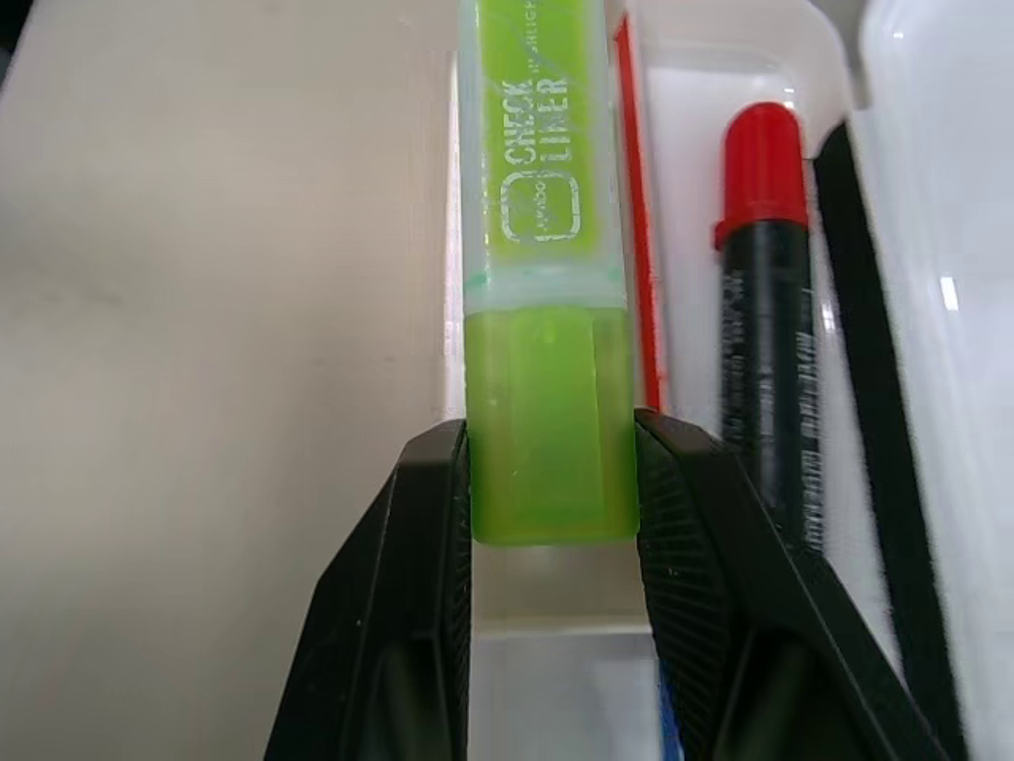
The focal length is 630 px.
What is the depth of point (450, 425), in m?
0.09
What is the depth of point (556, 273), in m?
0.09
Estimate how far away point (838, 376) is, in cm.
14.0
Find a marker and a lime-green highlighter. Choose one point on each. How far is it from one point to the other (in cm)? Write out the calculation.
Marker: pixel (762, 237), depth ≈ 13.8 cm
Lime-green highlighter: pixel (547, 340), depth ≈ 9.0 cm
Difference in the image plane ≈ 5.8 cm
Depth difference = 13.8 - 9.0 = 4.8 cm
Distance = √(difference in the image plane² + depth difference²) = √(5.8² + 4.8²) = 7.5 cm
